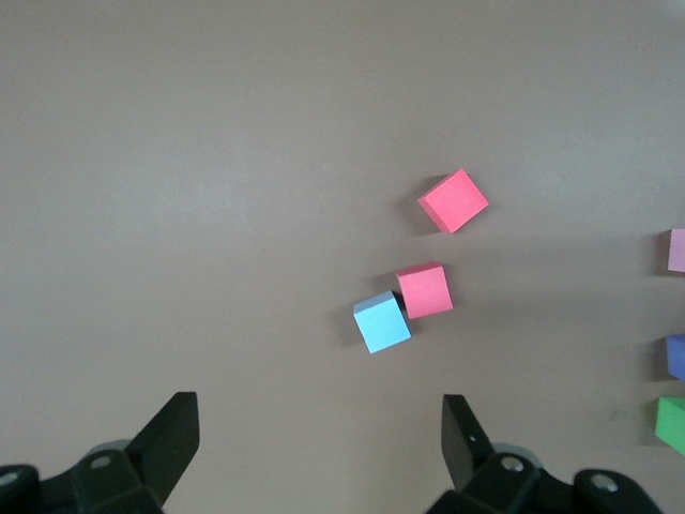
- how far is the loose light blue cube at x=382, y=322 from the red cube at x=425, y=290 in real life
Report lengths in mm. Digits only.
= 71
- Could you estimate how far the loose light blue cube at x=382, y=322 is from the camera? Report lengths in mm. Digits only.
= 557
- What's the range from the camera to the red cube at x=425, y=290? Report lengths in mm. Digits only.
= 553
